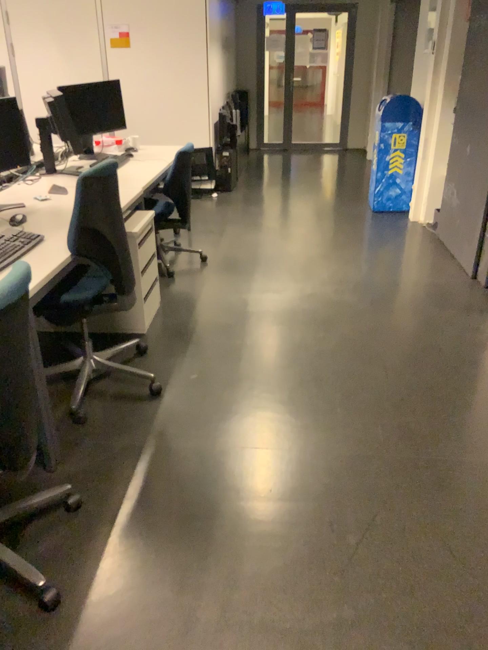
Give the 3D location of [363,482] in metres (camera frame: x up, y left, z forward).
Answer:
(-0.62, -0.45, 2.04)

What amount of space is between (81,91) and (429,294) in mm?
2846

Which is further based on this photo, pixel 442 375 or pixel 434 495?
pixel 442 375

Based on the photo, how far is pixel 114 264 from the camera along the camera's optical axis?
91.6 inches

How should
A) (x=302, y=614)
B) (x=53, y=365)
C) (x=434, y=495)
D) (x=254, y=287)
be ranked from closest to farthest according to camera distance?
(x=302, y=614) < (x=434, y=495) < (x=53, y=365) < (x=254, y=287)

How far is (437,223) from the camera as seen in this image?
15.3ft

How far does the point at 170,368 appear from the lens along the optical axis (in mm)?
2801

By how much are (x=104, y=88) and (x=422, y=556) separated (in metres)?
3.84

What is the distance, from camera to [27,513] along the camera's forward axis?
1.79 meters

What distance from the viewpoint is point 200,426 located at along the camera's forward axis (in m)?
2.36

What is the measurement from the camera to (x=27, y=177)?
3.39 metres

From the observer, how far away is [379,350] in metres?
2.96

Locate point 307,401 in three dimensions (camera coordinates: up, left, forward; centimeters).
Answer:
(-39, -30, 253)

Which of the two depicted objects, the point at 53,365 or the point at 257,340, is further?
the point at 257,340

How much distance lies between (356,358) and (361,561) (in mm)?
1303

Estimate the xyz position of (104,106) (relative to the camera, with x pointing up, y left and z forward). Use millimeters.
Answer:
(1610, 1057, 4148)

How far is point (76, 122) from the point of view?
12.7ft

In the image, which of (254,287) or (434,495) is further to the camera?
(254,287)

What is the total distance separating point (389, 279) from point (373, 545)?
243 centimetres

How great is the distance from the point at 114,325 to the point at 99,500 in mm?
1262

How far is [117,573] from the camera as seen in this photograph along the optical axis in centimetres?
169

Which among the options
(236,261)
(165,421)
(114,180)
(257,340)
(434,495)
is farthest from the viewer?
(236,261)

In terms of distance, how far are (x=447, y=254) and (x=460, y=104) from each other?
1135mm
